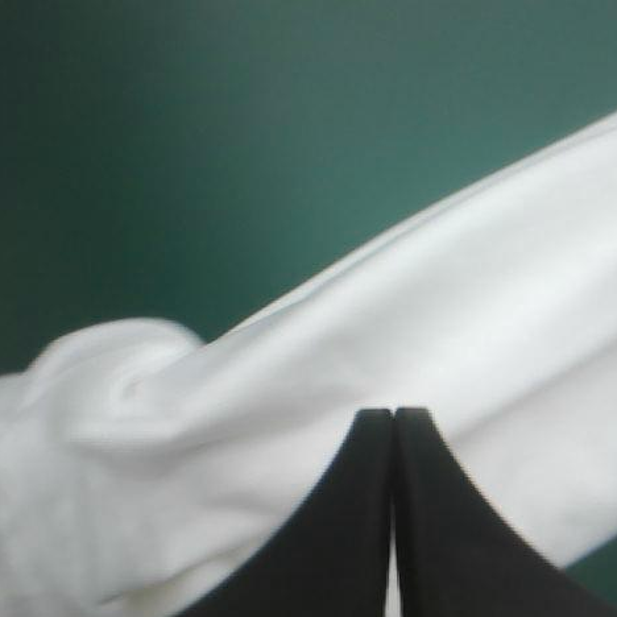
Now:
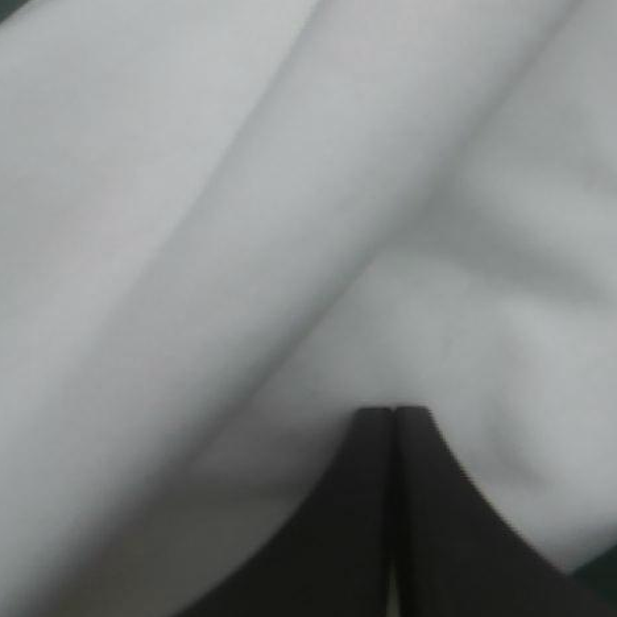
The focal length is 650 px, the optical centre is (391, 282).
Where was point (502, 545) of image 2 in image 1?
on the gripper
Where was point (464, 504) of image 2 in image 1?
on the gripper
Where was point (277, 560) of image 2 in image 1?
on the gripper
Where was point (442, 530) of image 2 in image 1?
on the gripper
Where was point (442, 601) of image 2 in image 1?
on the gripper
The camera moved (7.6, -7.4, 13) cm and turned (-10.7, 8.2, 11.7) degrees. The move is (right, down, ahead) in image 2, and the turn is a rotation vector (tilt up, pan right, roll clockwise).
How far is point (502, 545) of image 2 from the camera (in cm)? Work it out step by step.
In image 1: it moves with the camera, so can't triangulate
Depth by eye ≈ 7.4 cm
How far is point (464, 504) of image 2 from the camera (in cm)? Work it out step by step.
In image 1: it moves with the camera, so can't triangulate
Depth by eye ≈ 8.4 cm
